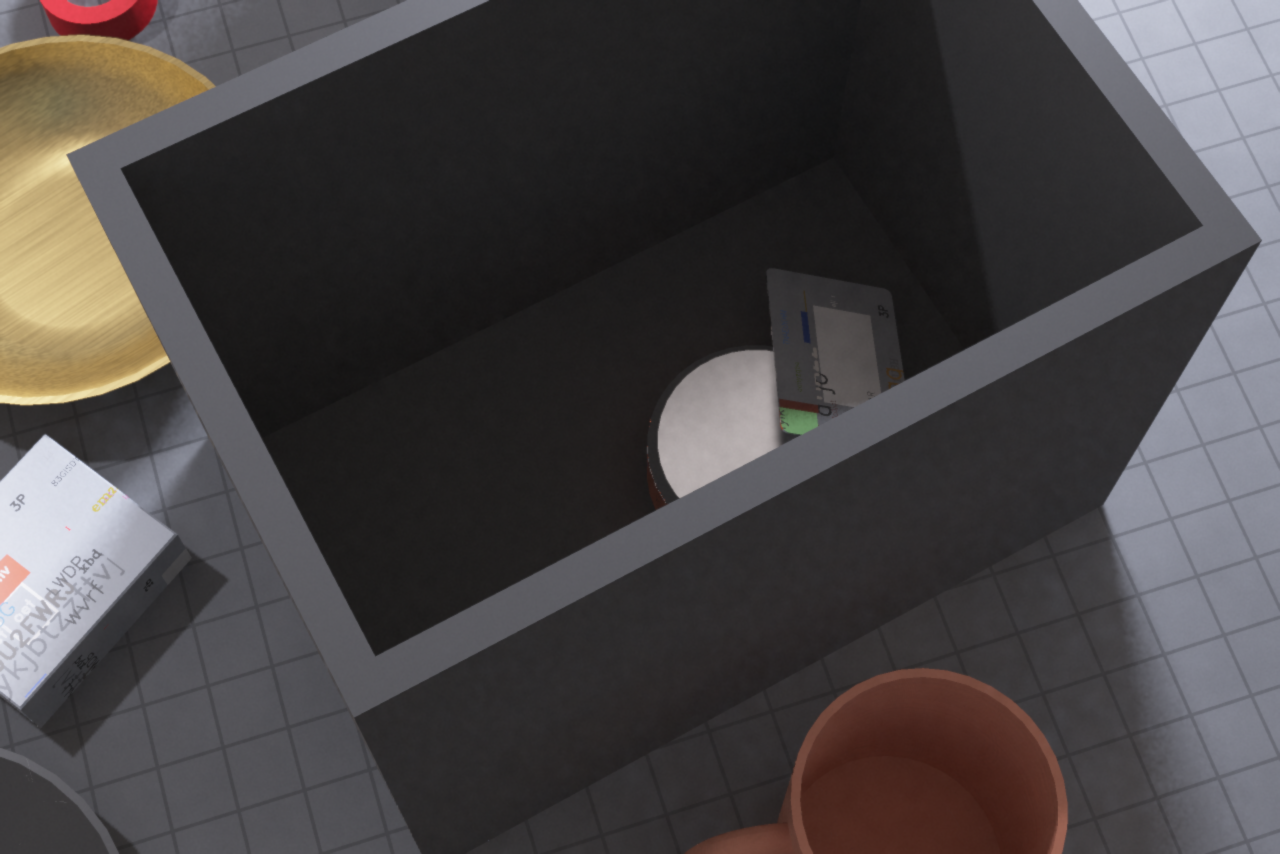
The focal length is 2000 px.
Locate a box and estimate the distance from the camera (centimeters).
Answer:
[71, 575], 75.6 centimeters

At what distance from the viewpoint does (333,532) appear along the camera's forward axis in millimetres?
790

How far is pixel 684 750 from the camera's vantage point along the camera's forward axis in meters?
0.759

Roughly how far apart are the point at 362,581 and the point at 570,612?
0.792 ft

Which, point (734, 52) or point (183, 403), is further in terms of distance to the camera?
point (183, 403)

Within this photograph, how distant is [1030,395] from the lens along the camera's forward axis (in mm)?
611

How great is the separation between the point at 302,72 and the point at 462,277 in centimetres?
17.0

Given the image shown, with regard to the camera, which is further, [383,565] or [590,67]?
[383,565]

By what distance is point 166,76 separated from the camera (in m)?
0.841

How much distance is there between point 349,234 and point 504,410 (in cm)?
13.0

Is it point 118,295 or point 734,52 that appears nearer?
point 734,52

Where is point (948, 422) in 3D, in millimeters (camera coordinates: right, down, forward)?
(91, -1, 590)

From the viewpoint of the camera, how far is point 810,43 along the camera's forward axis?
0.761m

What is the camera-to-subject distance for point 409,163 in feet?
2.255

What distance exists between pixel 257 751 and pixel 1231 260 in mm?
399

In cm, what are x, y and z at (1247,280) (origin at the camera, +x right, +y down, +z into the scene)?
(25.4, -6.1, 83.8)

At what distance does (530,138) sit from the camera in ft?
2.344

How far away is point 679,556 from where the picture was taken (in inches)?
22.28
